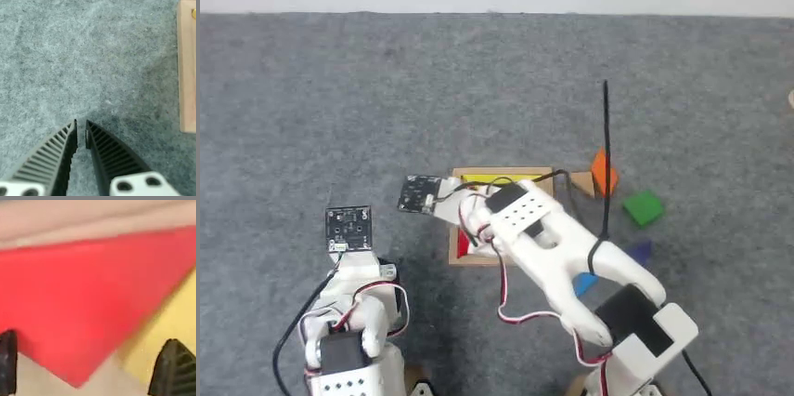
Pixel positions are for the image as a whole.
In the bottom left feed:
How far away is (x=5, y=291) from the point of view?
0.403ft

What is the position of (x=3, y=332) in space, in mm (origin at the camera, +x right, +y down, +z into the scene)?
(-29, 11, 122)

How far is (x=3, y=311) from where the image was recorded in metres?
0.125

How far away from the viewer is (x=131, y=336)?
144 millimetres

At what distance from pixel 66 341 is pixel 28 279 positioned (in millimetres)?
25

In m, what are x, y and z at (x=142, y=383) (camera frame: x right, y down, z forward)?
(0.015, 0.031, 0.153)

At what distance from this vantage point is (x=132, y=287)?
13.4 centimetres

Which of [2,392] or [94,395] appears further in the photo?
[94,395]

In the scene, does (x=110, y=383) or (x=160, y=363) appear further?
(x=110, y=383)

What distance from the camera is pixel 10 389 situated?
113mm

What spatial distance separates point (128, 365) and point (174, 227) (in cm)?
4.8

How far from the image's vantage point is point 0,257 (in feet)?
0.390

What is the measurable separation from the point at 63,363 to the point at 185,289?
0.047 meters

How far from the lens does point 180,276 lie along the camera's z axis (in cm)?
13.7

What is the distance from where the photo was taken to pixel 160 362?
12.0cm

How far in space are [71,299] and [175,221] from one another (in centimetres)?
4.2
